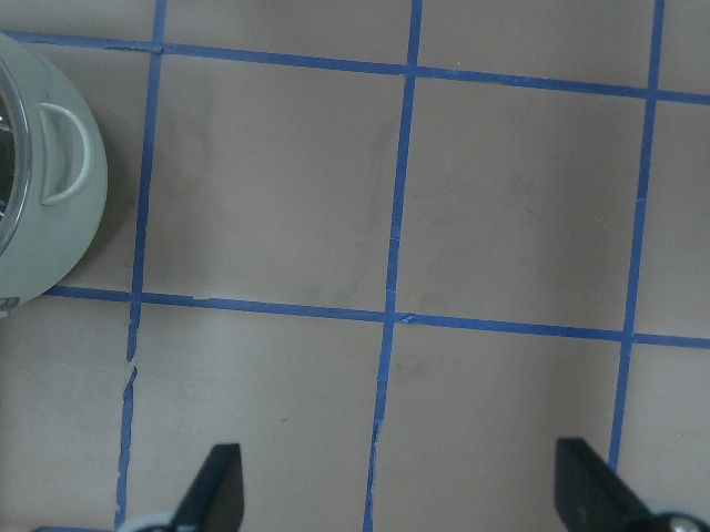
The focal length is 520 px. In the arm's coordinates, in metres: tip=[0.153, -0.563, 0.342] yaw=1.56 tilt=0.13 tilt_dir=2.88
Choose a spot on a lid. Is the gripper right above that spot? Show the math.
Lid: pixel (16, 191)
Spot straight below the gripper: (361, 335)
Gap right in the picture ≈ -0.248 m
Gap up in the picture ≈ 0.122 m
Picture right, in the arm's axes = (cos(yaw), sin(yaw)) = (cos(1.56), sin(1.56)) = (0.011, 1.000)
Picture up, in the arm's axes = (-sin(yaw), cos(yaw)) = (-1.000, 0.011)
Move = gap right × picture right + gap up × picture up = -0.248 × (0.011, 1.000) + 0.122 × (-1.000, 0.011) = (-0.125, -0.247) m
New position = tip + move = (0.153, -0.563) + (-0.125, -0.247) = (0.028, -0.810) m
Length of the move = √((-0.125)² + (-0.247)²) = 0.277 m
Lined up (within 0.02 m)? 0.277 ≥ 0.02, so no
